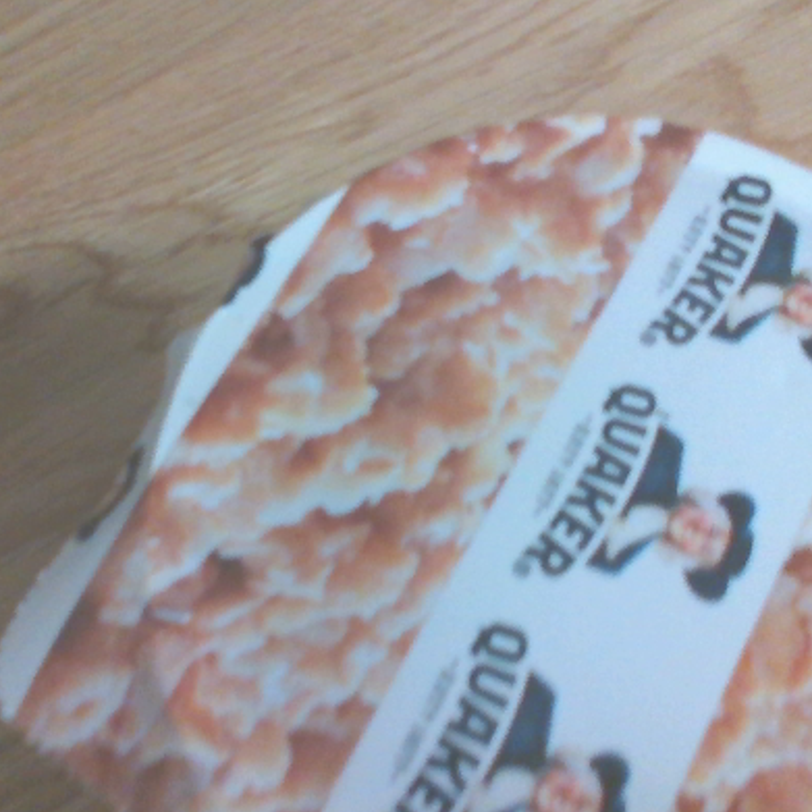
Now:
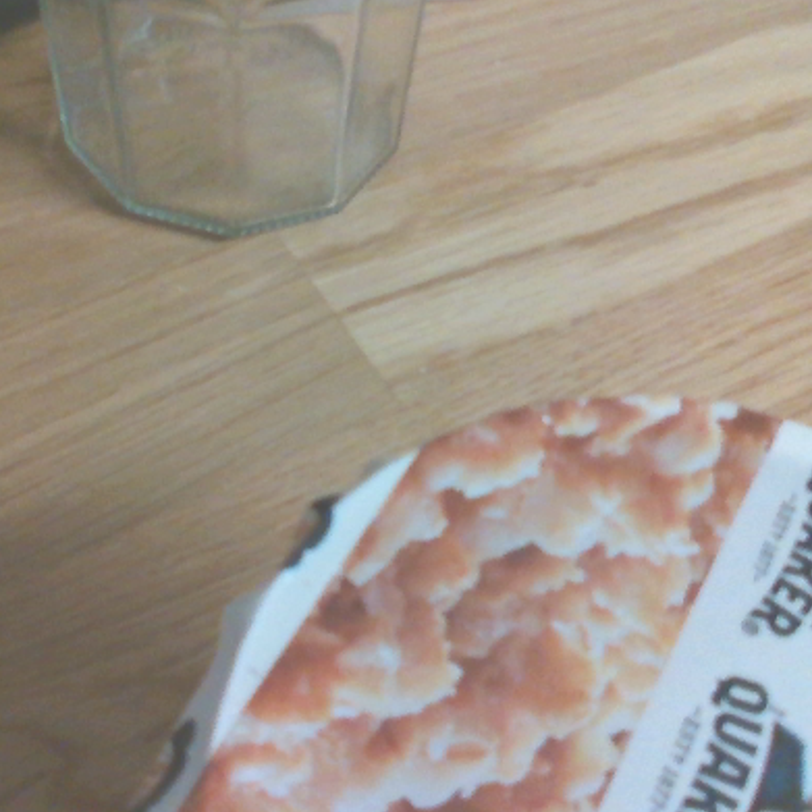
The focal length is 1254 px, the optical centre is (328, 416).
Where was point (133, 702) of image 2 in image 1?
[161, 224]
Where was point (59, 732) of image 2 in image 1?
[99, 247]
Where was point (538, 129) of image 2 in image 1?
out of view
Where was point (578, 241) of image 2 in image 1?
out of view
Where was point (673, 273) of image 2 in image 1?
out of view
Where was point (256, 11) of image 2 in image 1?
out of view
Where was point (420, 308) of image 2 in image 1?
out of view
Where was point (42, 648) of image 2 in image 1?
[82, 182]
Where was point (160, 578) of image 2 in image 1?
[181, 122]
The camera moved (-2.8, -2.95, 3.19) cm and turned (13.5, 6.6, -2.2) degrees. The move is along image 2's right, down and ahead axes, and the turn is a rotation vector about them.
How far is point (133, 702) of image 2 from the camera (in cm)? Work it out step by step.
In image 1: (161, 224)
Lens distortion: small
Without the rotation = (161, 224) rotated by (-13.5, -6.6, 2.2) degrees = (15, 511)
Parallax in y = 511 - 702 = -191 px
Pixels from centre = 511 - 416 = 95 px
Depth = (focal length * move down - pixels from centre * move ahead) / parallax = (1254 * (-2.95) - 95 * 3.19) / (-191) = (-3699.3 - 303.05) / (-191) = -4002.35 / (-191) = 21.0 cm
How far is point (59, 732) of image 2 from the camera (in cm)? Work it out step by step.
In image 1: (99, 247)
Lens distortion: small
Without the rotation = (99, 247) rotated by (-13.5, -6.6, 2.2) degrees = (-52, 532)
Parallax in y = 532 - 732 = -200 px
Pixels from centre = 532 - 416 = 116 px
Depth = (focal length * move down - pixels from centre * move ahead) / parallax = (1254 * (-2.95) - 116 * 3.19) / (-200) = (-3699.3 - 370.04) / (-200) = -4069.34 / (-200) = 20.3 cm
